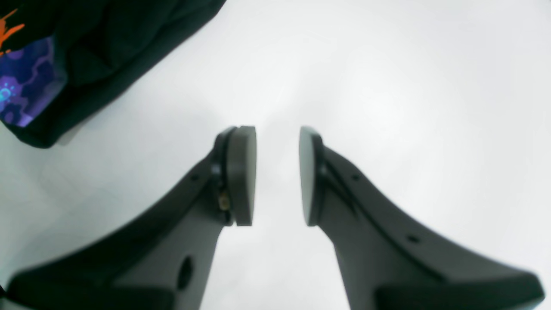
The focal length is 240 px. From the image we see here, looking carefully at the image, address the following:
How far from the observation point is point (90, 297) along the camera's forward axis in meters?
0.041

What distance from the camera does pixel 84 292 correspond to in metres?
0.041

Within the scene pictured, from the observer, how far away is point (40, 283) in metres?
0.041

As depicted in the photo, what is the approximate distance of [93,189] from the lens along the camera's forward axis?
0.197 m

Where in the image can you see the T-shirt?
[86, 51]

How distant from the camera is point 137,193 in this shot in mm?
199

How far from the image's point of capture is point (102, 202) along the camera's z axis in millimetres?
196

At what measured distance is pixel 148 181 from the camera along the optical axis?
0.202m
